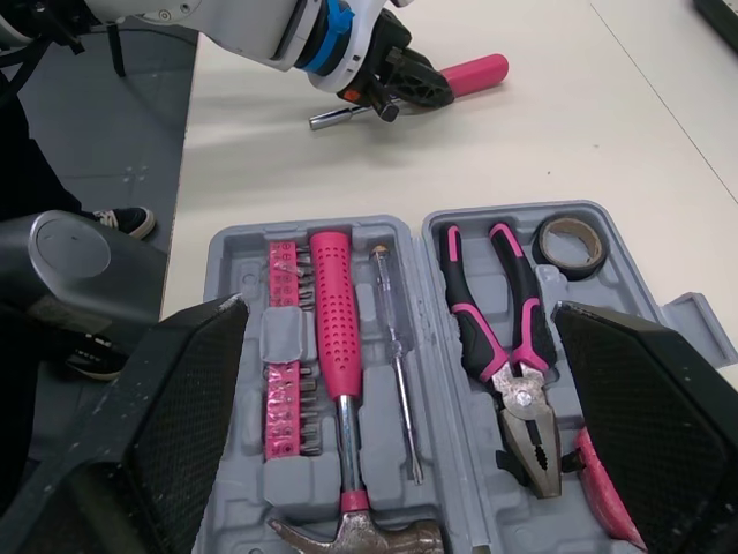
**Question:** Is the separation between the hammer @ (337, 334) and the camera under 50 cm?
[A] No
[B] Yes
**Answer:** [B]

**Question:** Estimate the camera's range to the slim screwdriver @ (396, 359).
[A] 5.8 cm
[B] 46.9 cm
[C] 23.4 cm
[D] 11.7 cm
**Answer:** [C]

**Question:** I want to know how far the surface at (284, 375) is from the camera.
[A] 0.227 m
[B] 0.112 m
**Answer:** [A]

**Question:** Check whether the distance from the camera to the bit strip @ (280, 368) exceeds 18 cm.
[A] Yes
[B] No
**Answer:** [A]

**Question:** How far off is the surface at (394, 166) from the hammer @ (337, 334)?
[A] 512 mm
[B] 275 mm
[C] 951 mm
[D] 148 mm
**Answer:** [D]

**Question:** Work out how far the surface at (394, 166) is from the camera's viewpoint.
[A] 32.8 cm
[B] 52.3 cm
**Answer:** [A]

